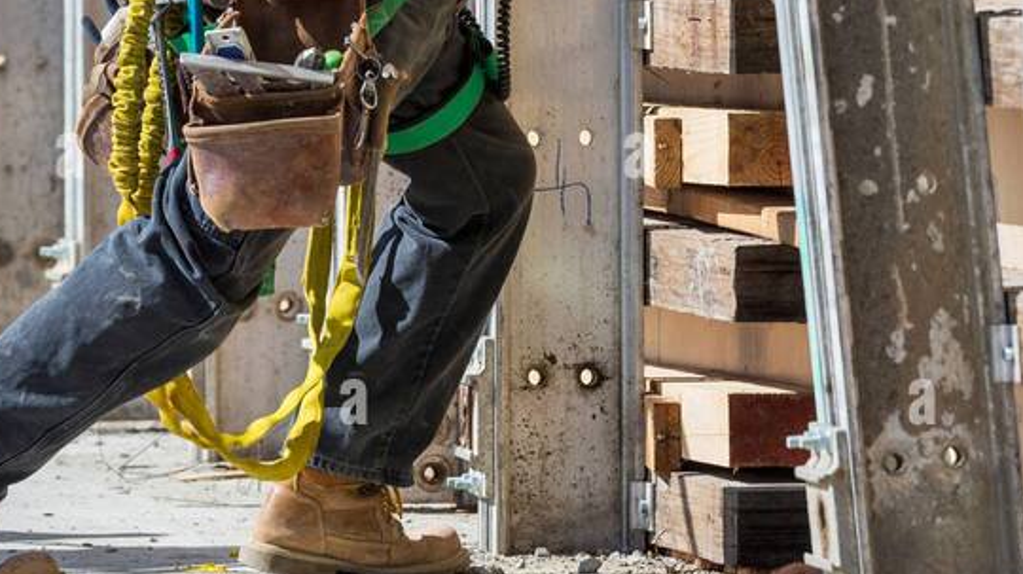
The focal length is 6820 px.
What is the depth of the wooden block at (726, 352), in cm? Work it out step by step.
Opposite edges: (644, 338), (809, 357)
Real size ≈ 33.2 cm
Apparent size = sqrt((809 - 644)^2 + (357 - 338)^2) = 166 px
Distance = focal length * real size / apparent size = 6820 * 33.2 / 166 = 1364.0 cm
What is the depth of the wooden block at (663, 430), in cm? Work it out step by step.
Opposite edges: (662, 394), (664, 477)
Real size ≈ 16.5 cm
Apparent size = sqrt((664 - 662)^2 + (477 - 394)^2) = 83 px
Distance = focal length * real size / apparent size = 6820 * 16.5 / 83 = 1355.8 cm
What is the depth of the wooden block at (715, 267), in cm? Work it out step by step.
Opposite edges: (644, 265), (802, 286)
Real size ≈ 30.7 cm
Apparent size = sqrt((802 - 644)^2 + (286 - 265)^2) = 159 px
Distance = focal length * real size / apparent size = 6820 * 30.7 / 159 = 1316.8 cm
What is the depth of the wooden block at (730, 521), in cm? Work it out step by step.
Opposite edges: (652, 515), (809, 529)
Real size ≈ 30.4 cm
Apparent size = sqrt((809 - 652)^2 + (529 - 515)^2) = 158 px
Distance = focal length * real size / apparent size = 6820 * 30.4 / 158 = 1312.2 cm
